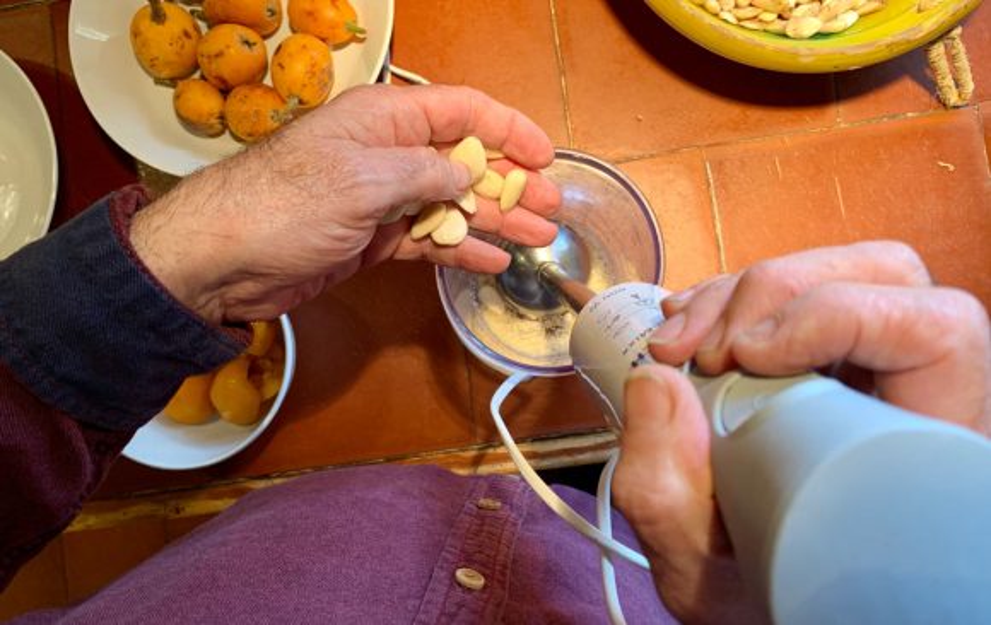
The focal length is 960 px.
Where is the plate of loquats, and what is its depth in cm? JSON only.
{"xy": [221, 405], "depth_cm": 48.6}
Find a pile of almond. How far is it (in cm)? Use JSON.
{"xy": [455, 210], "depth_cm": 45.0}
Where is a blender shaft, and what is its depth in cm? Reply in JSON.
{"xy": [566, 286], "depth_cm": 43.3}
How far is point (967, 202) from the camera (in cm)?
51.0
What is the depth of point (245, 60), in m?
0.498
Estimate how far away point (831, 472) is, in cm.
23.5
